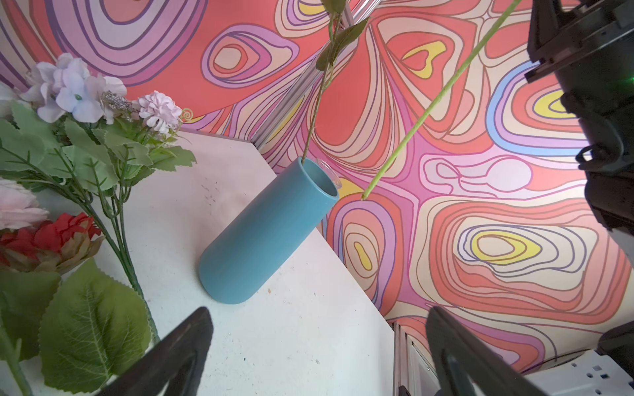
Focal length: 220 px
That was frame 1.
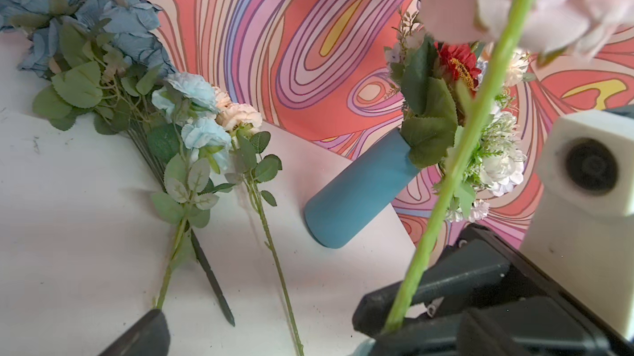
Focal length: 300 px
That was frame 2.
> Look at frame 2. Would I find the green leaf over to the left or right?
left
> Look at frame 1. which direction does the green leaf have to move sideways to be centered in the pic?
right
